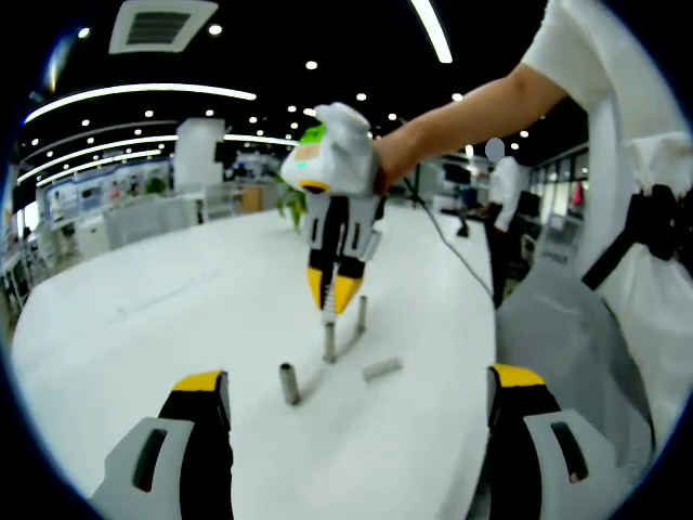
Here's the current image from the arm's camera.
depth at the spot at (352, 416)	200 millimeters
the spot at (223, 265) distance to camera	516 millimeters
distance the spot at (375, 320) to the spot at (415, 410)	179 millimeters
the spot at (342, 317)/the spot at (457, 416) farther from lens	the spot at (342, 317)
